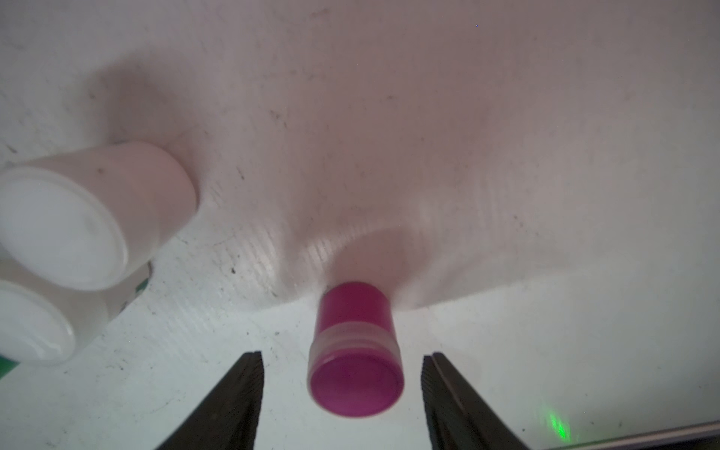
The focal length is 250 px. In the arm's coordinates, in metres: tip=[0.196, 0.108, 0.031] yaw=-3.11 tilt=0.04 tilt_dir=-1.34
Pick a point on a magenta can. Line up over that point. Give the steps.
Magenta can: at (356, 381)
Where the gripper would land: (351, 368)
Gap right in the picture ≈ 0.002 m
Gap up in the picture ≈ 0.006 m (as if seen from straight overhead; perspective puts the point's pixel below the landing spot)
Picture right, in the arm's axes = (cos(yaw), sin(yaw)) = (cos(-3.11), sin(-3.11)) = (-1.000, -0.032)
Picture up, in the arm's axes = (-sin(yaw), cos(yaw)) = (0.032, -1.000)
Move = gap right × picture right + gap up × picture up = 0.002 × (-1.000, -0.032) + 0.006 × (0.032, -1.000) = (-0.002, -0.006) m
Target = tip + move = (0.196, 0.108) + (-0.002, -0.006) = (0.194, 0.102) m
Distance to move = √((-0.002)² + (-0.006)²) = 0.006 m
Lined up before the move (within 0.02 m)? 0.006 < 0.02, so yes
